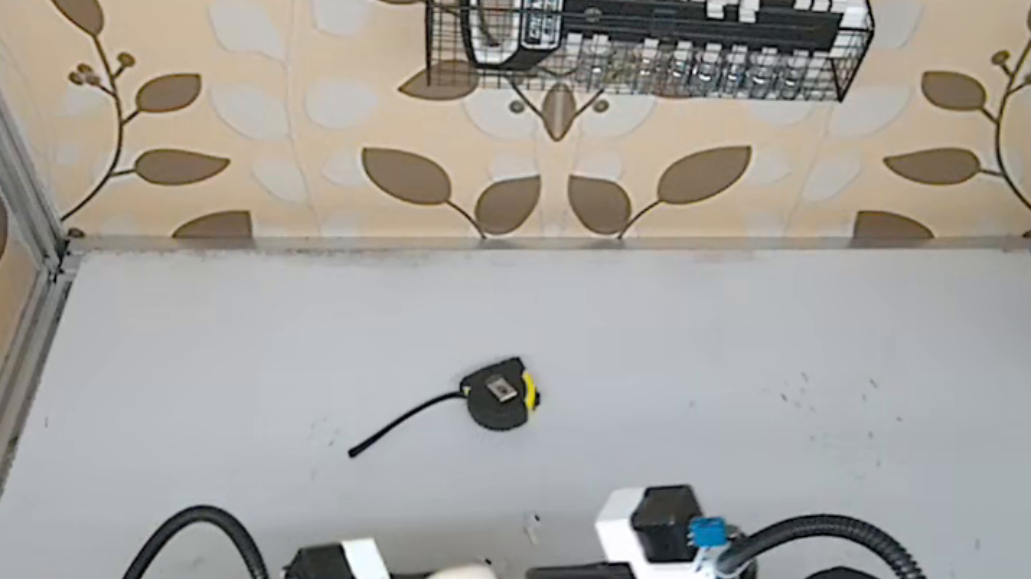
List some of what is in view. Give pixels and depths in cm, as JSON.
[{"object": "black yellow tape measure", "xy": [501, 396], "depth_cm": 105.1}]
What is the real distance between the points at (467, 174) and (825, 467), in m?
0.50
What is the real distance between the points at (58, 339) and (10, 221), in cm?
16.4
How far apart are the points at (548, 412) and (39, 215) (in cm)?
62.8
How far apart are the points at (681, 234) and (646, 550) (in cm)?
76.5
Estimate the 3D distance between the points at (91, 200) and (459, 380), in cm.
49.6
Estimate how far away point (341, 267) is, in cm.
121.6
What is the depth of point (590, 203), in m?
1.22
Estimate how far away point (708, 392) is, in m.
1.09
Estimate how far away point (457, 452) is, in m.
1.05
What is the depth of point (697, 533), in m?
0.53
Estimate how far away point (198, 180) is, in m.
1.19
